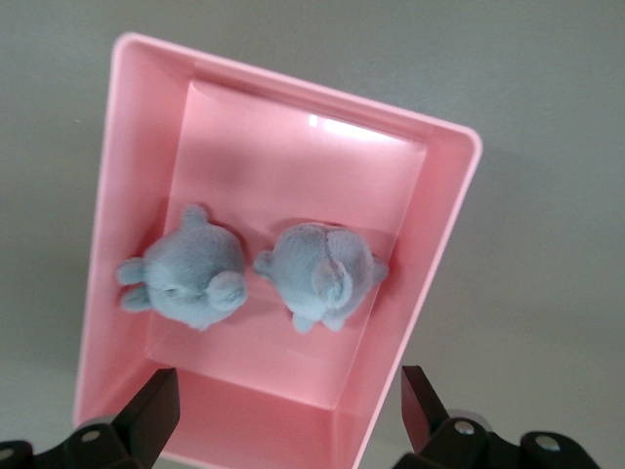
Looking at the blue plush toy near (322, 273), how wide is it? I'd estimate 3.3 inches.
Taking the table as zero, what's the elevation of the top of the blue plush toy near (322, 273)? Its top is 3.9 inches up.
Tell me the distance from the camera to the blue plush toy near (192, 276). Estimated at 12.1 inches.
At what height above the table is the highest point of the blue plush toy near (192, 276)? Its top is 3.0 inches up.
